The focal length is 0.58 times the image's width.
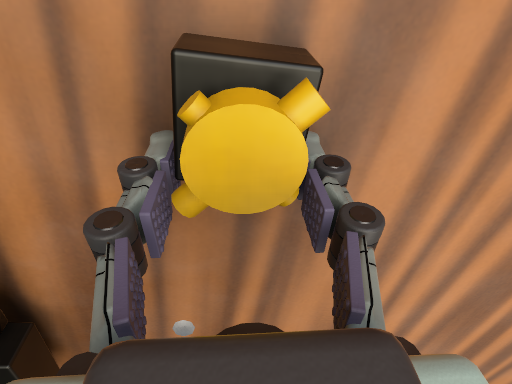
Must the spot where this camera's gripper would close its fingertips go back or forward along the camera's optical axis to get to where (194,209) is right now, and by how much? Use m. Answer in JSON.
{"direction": "back", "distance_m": 0.034}

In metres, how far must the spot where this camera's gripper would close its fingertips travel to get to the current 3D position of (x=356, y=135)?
0.064

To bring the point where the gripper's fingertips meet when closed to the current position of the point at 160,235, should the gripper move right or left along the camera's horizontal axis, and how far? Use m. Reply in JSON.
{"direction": "left", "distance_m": 0.026}

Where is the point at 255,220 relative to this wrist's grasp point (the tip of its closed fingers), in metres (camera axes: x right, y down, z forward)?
(0.009, 0.028, 0.044)

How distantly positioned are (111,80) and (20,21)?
0.035 m

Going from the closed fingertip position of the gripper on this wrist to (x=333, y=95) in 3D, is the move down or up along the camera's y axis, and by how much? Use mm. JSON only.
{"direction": "up", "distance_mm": 34}

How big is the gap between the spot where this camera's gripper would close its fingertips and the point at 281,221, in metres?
0.060

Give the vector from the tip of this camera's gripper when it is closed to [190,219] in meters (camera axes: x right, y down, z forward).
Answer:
(-0.030, 0.027, 0.040)

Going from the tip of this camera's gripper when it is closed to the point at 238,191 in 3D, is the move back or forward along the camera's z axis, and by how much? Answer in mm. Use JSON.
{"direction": "back", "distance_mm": 39}

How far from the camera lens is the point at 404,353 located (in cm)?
3.0

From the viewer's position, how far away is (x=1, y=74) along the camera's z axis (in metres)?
0.124

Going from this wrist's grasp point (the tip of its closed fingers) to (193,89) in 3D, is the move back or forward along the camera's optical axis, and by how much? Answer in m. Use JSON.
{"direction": "back", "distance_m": 0.036}

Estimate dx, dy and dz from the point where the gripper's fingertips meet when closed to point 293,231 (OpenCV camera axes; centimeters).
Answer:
(3.3, 3.6, 5.2)

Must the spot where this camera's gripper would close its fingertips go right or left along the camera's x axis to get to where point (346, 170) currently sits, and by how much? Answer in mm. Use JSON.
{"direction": "right", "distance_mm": 45}

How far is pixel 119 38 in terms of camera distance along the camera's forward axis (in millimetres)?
119

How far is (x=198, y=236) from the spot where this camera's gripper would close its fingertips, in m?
0.068

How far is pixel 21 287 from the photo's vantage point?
205mm

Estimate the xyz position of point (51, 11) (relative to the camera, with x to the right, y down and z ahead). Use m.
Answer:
(-0.076, -0.067, 0.112)

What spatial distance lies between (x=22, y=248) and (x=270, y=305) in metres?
0.173

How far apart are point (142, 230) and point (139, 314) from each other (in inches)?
1.47
